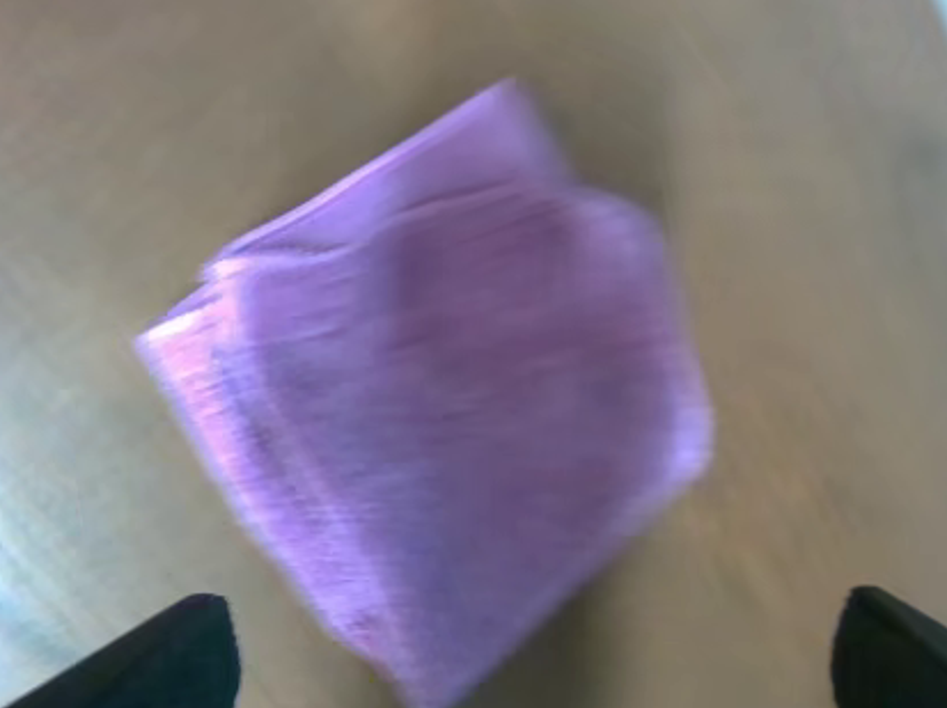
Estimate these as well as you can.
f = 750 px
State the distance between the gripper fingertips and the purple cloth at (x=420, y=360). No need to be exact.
roughly 0.15 metres
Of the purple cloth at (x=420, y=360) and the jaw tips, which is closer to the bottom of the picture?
the jaw tips
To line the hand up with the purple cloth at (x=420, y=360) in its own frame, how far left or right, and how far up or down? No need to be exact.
0.03 metres to the left / 0.03 metres down
